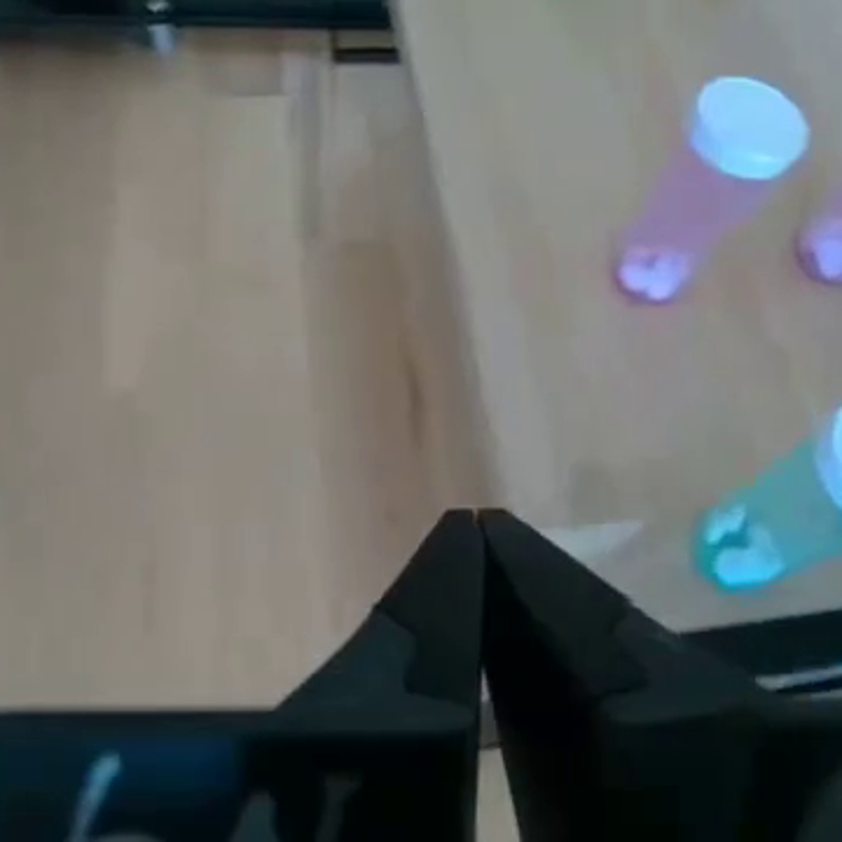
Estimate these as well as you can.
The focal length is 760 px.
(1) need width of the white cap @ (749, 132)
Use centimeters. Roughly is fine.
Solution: ~3cm.
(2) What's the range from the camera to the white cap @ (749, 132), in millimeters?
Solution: ~174mm.
